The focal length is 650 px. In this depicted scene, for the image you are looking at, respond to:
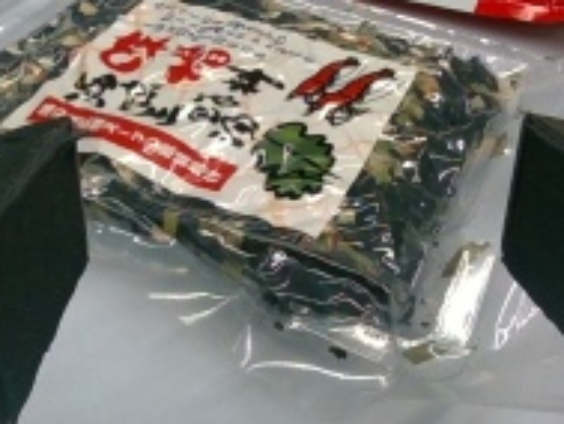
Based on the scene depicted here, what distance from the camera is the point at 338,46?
0.26m

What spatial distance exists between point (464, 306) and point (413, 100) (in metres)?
0.09

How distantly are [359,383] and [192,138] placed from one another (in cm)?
9.4

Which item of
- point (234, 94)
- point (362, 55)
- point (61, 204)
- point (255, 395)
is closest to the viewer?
point (61, 204)

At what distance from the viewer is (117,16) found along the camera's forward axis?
0.27 m

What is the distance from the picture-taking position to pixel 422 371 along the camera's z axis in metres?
0.16

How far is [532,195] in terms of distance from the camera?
10.7 centimetres

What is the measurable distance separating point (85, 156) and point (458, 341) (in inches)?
4.90

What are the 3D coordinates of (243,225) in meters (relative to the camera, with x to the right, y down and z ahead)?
(-0.011, 0.004, 0.187)

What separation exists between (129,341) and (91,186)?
0.05m

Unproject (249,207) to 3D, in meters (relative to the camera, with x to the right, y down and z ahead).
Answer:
(-0.010, -0.001, 0.192)

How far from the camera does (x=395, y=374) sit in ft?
0.54

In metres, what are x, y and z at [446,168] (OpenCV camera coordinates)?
(0.054, -0.014, 0.214)

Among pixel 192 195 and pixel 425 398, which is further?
pixel 192 195

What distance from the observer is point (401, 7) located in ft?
1.00

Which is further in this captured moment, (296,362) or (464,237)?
(464,237)

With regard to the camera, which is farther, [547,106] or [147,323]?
[547,106]

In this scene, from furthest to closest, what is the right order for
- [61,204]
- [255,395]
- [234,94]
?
[234,94]
[255,395]
[61,204]

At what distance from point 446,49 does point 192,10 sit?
0.11 metres

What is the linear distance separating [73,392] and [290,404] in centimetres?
5.7

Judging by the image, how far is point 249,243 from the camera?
182 millimetres

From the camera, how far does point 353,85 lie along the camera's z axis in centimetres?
23.9

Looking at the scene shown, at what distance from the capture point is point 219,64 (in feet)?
0.80
